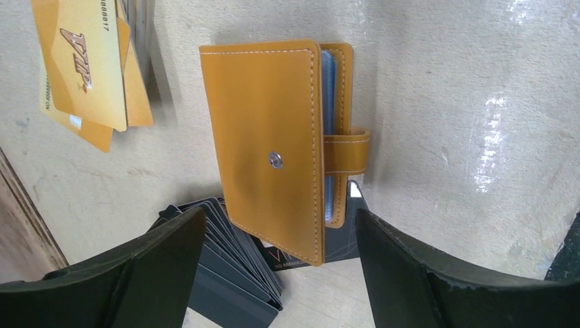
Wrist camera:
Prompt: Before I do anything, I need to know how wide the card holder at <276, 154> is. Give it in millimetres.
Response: Width-wise, the card holder at <276, 154> comes in at 80 mm.

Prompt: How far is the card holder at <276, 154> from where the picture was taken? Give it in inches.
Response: The card holder at <276, 154> has a depth from the camera of 5.2 in.

